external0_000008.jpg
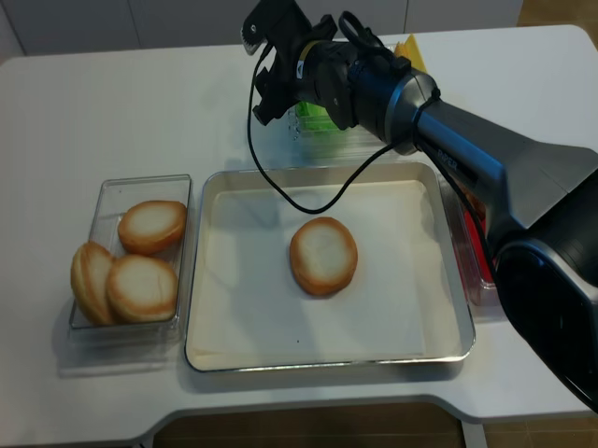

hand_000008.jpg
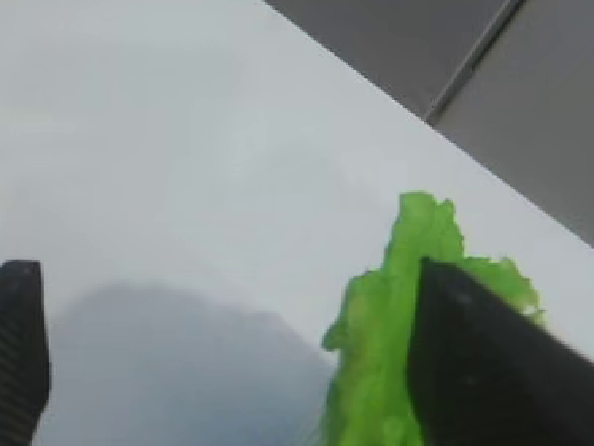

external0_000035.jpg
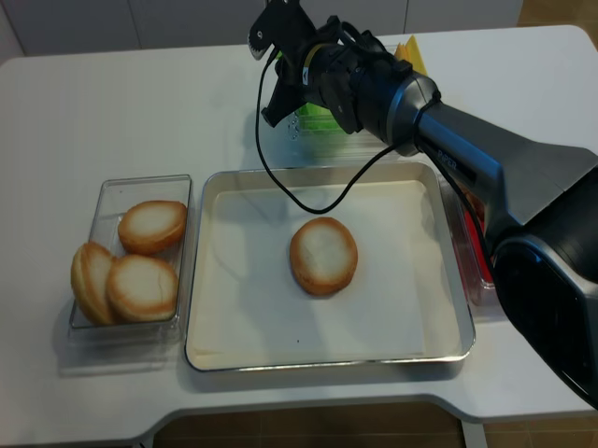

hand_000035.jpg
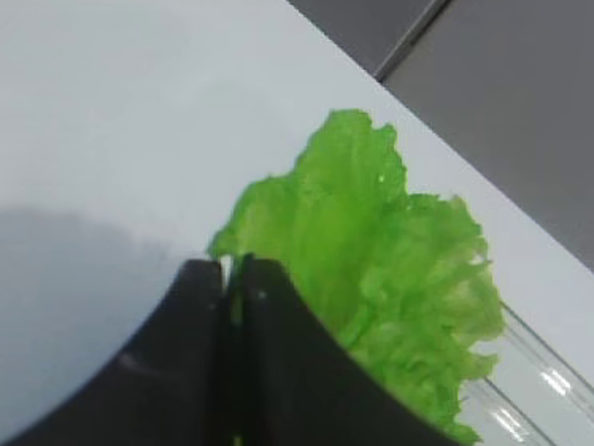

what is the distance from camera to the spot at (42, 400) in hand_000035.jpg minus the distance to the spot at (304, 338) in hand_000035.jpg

about 115 mm

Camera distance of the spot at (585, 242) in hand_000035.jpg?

about 681 mm

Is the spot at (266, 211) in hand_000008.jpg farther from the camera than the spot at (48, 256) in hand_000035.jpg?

yes

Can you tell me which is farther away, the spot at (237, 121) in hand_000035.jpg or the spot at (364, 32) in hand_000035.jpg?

the spot at (364, 32) in hand_000035.jpg

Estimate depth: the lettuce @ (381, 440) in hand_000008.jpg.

about 147 mm

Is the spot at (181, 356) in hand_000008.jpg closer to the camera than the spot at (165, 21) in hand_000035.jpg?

yes

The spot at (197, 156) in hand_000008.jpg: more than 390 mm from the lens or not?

no

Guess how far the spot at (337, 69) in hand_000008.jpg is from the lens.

about 365 mm

